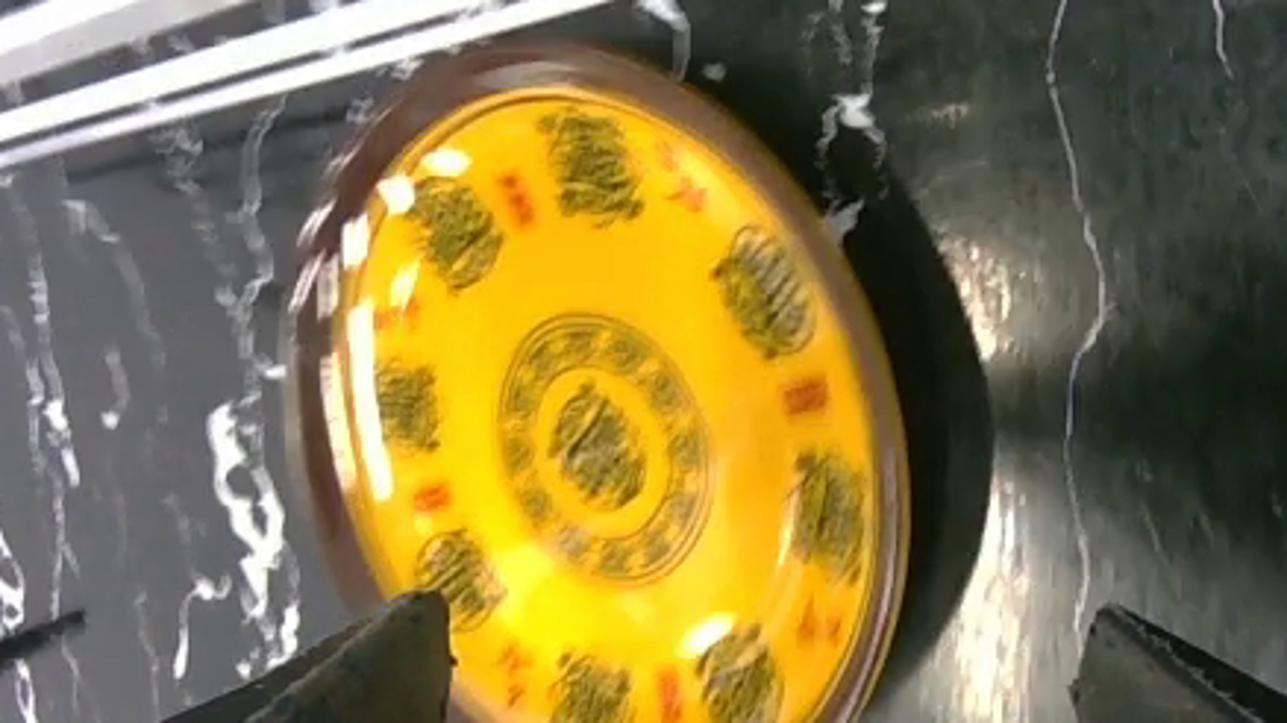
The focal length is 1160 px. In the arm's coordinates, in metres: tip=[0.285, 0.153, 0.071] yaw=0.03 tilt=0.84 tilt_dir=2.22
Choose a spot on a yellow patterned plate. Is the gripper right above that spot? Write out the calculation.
Yellow patterned plate: at (595, 404)
Where the gripper would land: (905, 551)
Offset right in the picture ≈ -0.071 m
Offset up in the picture ≈ 0.018 m
Picture right, in the arm's axes = (cos(yaw), sin(yaw)) = (cos(0.03), sin(0.03)) = (1.000, 0.030)
Picture up, in the arm's axes = (-sin(yaw), cos(yaw)) = (-0.030, 1.000)
Move = offset right * picture right + offset up * picture up = -0.071 * (1.000, 0.030) + 0.018 * (-0.030, 1.000) = (-0.072, 0.016) m
Target = tip + move = (0.285, 0.153) + (-0.072, 0.016) = (0.213, 0.169) m
Length of the move = sqrt((-0.072)^2 + 0.016^2) = 0.074 m
Lined up (within 0.02 m)? 0.074 >= 0.02, so no
